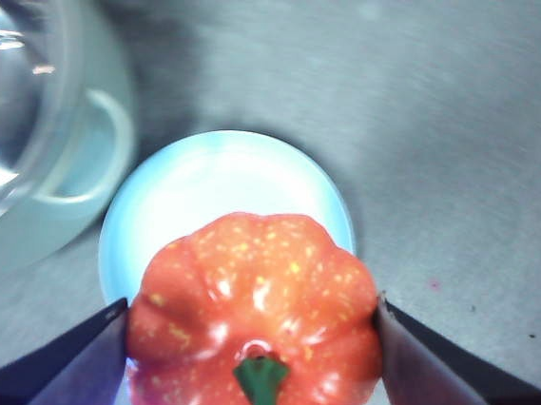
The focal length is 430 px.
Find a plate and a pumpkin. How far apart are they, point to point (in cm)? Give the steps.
Plate: pixel (226, 204), depth ~ 36.7 cm
Pumpkin: pixel (255, 323), depth ~ 11.5 cm
Gap across the image ~ 5.1 cm
Depth gap = 36.7 - 11.5 = 25.2 cm
Distance = sqrt(gap across the image**2 + depth gap**2) = sqrt(5.1**2 + 25.2**2) = 25.7 cm
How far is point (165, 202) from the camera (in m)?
0.366
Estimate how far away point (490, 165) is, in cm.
36.3
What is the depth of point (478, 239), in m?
0.361
